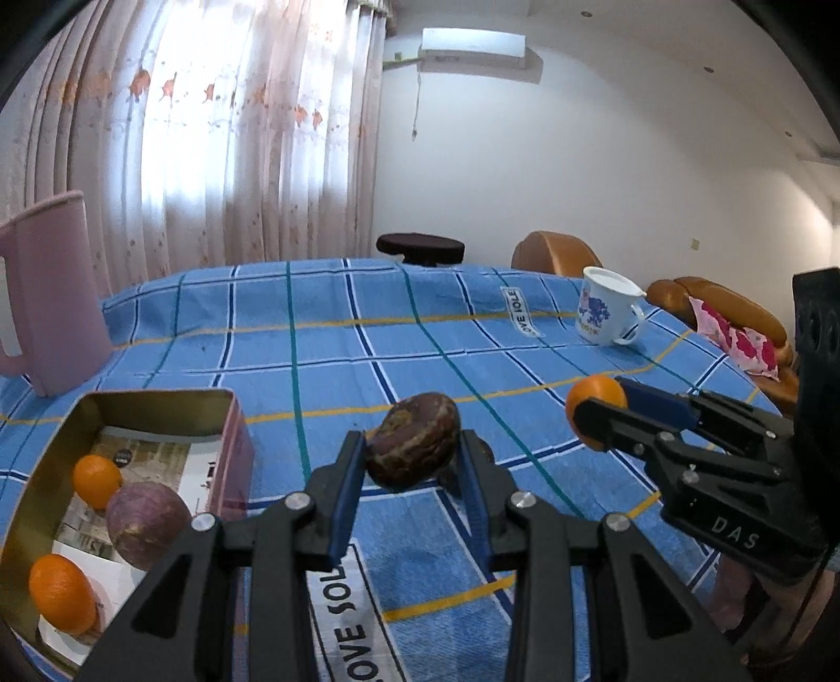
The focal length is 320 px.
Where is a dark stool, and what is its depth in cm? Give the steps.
Pixel: (418, 249)
Opposite edges: (376, 244), (463, 254)
Size in pixels = √((463 - 376)² + (254 - 244)²) = 88 px
Physical size ≈ 58.0 cm
Distance = focal length × physical size / size in pixels = 320 × 58.0 / 88 = 210.9 cm
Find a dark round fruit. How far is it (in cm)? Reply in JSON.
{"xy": [415, 441], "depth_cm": 10.3}
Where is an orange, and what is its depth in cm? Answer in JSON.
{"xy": [602, 387], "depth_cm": 14.0}
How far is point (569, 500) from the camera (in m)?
0.182
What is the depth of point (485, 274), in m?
0.458
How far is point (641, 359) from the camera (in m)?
0.379
